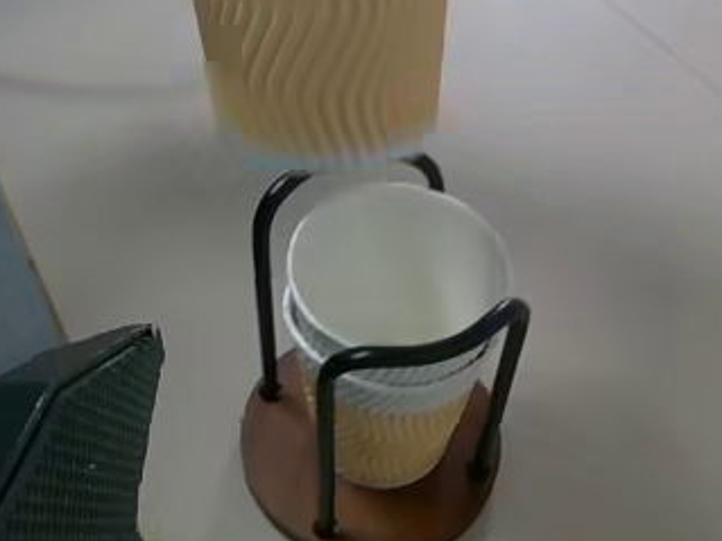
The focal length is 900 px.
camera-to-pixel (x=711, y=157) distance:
487 mm
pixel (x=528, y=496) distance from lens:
355 mm
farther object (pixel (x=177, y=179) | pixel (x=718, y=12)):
pixel (x=718, y=12)
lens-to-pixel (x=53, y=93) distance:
491 mm
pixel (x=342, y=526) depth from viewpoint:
337 mm
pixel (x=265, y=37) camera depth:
210 mm
